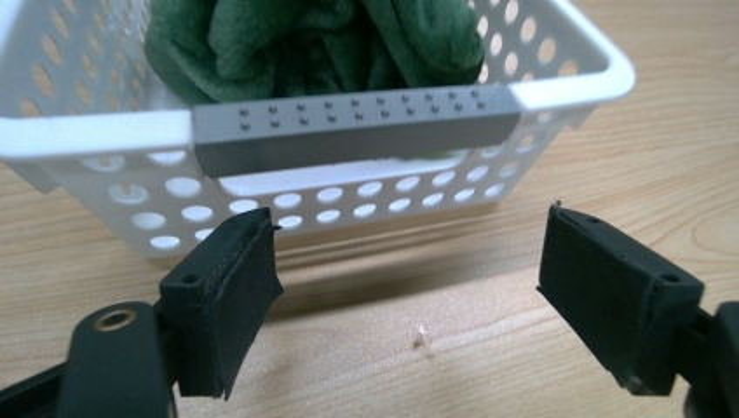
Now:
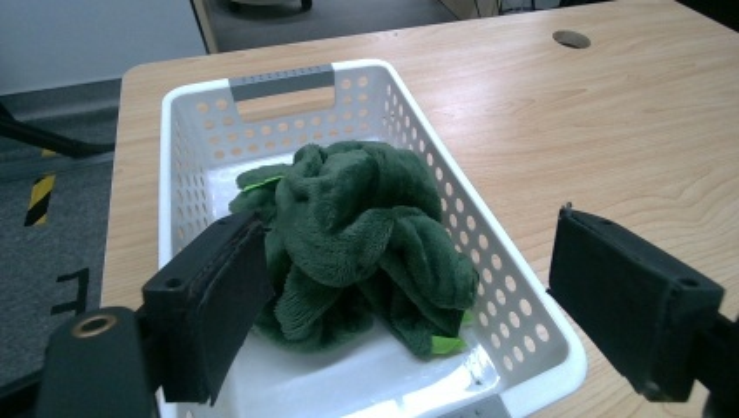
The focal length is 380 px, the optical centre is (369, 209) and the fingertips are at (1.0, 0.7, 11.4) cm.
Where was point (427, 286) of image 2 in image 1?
[417, 27]
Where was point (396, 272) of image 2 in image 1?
[377, 4]
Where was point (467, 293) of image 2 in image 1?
[470, 38]
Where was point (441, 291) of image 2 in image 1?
[435, 35]
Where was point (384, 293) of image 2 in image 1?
[362, 60]
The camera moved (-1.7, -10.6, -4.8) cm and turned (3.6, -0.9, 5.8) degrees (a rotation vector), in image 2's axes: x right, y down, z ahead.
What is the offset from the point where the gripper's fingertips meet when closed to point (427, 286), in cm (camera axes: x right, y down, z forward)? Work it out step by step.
Same point in image 1: (417, 27)
Lens distortion: small
With the camera's turn undone = (417, 27) rotated by (-3.6, 0.9, -5.8) degrees = (405, 51)
Parallax in y = 51 - 286 = -235 px
Pixels from centre = 51 - 209 = -158 px
Depth = (focal length * move down - pixels from centre * move ahead) / parallax = (380 * (-10.6) - (-158) * (-4.8)) / (-235) = (-4028 - 758.4) / (-235) = -4786.4 / (-235) = 20.4 cm
Right of the camera = (x - centre x) * depth / focal length = (427 - 369) * 20.4 / 380 = 3.1 cm
Down from the camera = (y - centre y) * depth / focal length = (286 - 209) * 20.4 / 380 = 4.1 cm
Offset = (right, down, depth) - fingertips = (3.1, 4.1, 20.4) - (1.0, 0.7, 11.4) = (2.1, 3.4, 9.0) cm
Would closing now pinch that exact spot? no
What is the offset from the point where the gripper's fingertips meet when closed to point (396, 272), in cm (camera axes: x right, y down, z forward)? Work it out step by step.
Same point in image 1: (377, 4)
Lens distortion: small
With the camera's turn undone = (377, 4) rotated by (-3.6, 0.9, -5.8) degrees = (364, 34)
Parallax in y = 34 - 272 = -238 px
Pixels from centre = 34 - 209 = -175 px
Depth = (focal length * move down - pixels from centre * move ahead) / parallax = (380 * (-10.6) - (-175) * (-4.8)) / (-238) = (-4028 - 840) / (-238) = -4868 / (-238) = 20.5 cm
Right of the camera = (x - centre x) * depth / focal length = (396 - 369) * 20.5 / 380 = 1.5 cm
Down from the camera = (y - centre y) * depth / focal length = (272 - 209) * 20.5 / 380 = 3.4 cm
Offset = (right, down, depth) - fingertips = (1.5, 3.4, 20.5) - (1.0, 0.7, 11.4) = (0.5, 2.7, 9.1) cm
Would closing now pinch that exact spot? no
